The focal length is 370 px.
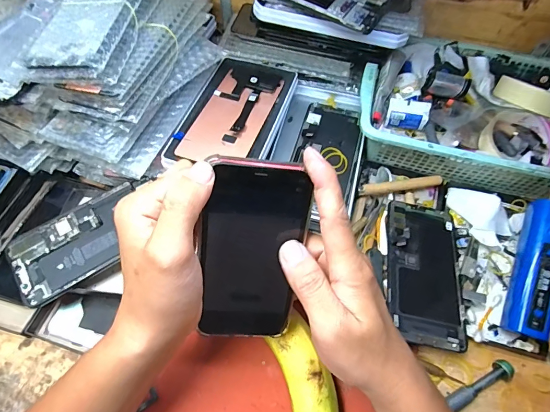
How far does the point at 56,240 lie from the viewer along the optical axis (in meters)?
0.351

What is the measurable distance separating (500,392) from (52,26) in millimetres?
523

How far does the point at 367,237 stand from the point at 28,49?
36.2 centimetres

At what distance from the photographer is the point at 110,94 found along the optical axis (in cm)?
32.1

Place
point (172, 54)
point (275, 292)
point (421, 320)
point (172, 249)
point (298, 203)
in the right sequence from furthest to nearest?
point (172, 54) > point (421, 320) > point (275, 292) > point (298, 203) > point (172, 249)

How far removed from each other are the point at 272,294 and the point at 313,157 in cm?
11.8

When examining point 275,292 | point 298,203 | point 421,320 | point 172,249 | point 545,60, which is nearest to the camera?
point 172,249

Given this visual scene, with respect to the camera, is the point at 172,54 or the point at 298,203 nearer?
the point at 298,203

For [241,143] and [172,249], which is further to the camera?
[241,143]

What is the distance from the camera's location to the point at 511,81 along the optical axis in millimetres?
444

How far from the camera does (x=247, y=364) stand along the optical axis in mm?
331

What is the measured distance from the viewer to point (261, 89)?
0.436 meters

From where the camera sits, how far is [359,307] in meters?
0.235

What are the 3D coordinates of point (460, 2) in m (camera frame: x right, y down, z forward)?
(0.216, -0.237, 0.435)

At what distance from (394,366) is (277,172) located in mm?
151

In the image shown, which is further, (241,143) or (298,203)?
(241,143)

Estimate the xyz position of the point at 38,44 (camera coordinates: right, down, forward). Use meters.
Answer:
(-0.204, -0.140, 0.318)

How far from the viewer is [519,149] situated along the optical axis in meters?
0.439

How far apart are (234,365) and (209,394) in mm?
32

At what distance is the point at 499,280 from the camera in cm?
38.3

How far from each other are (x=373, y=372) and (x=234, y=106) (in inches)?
12.15

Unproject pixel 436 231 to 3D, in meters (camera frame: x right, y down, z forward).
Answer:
(0.174, 0.027, 0.395)

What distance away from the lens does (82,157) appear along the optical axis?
0.389 m
